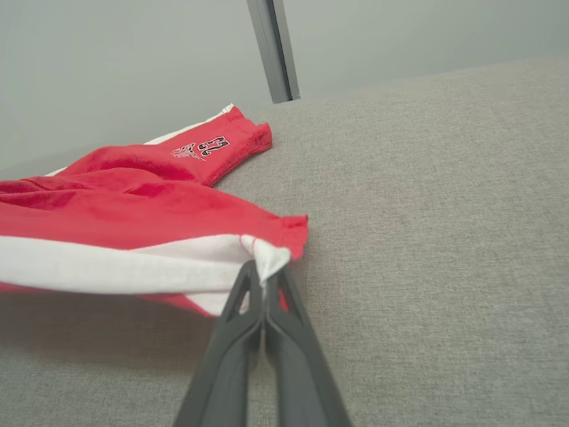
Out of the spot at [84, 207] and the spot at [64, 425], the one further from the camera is the spot at [84, 207].
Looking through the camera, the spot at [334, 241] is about 224 mm away.
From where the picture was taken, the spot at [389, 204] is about 240 mm away.
